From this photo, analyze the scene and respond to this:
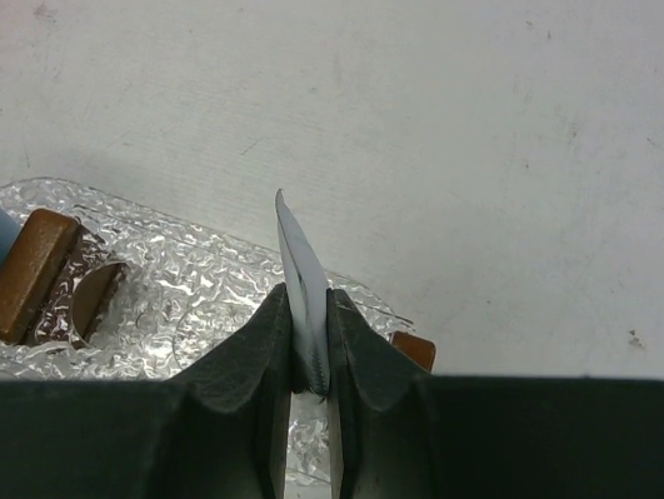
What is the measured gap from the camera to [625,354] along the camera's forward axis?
0.295 m

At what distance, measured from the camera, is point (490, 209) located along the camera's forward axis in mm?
317

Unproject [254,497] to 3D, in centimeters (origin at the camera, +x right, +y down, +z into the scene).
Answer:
(-1.0, 3.3, 6.7)

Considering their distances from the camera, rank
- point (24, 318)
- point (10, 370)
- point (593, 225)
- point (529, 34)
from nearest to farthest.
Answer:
point (24, 318) → point (10, 370) → point (593, 225) → point (529, 34)

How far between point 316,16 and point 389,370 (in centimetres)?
32.8

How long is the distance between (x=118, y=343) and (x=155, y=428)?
0.885 ft

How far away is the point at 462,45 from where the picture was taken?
351 mm

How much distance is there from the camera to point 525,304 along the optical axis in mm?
300

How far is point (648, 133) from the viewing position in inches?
13.34

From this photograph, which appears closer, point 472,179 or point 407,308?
point 407,308

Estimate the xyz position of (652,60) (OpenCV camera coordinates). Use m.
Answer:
(0.232, -0.137, 0.356)

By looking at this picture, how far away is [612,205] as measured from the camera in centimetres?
32.2

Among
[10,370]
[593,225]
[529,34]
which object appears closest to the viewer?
[10,370]

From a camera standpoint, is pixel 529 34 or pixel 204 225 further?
pixel 529 34

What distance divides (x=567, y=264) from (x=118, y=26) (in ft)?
1.129

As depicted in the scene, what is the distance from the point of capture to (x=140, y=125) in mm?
320

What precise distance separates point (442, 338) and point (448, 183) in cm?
10.0

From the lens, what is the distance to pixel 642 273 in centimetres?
31.0

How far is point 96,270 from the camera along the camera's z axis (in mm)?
238

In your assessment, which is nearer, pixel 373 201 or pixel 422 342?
pixel 422 342

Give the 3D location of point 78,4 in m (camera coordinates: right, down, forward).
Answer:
(-0.184, -0.178, 0.344)

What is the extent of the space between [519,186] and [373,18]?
0.527 ft
